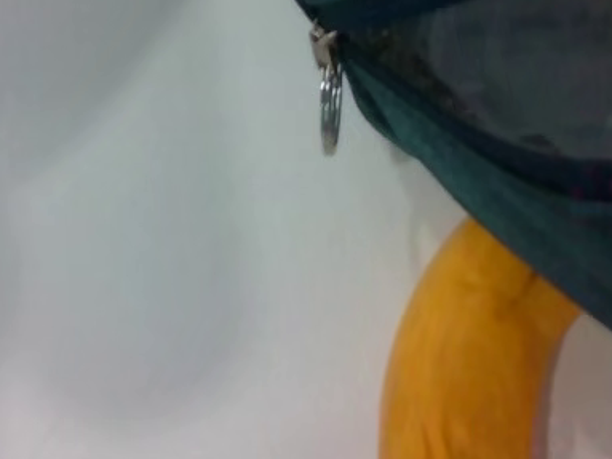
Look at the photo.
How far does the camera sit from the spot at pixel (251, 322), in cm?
27.1
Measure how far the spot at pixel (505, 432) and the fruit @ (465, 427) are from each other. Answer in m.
0.010
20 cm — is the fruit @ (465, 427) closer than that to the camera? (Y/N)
N
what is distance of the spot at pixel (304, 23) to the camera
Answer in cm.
28.7
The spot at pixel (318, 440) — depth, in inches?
10.4
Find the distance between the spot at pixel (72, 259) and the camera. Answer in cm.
27.8
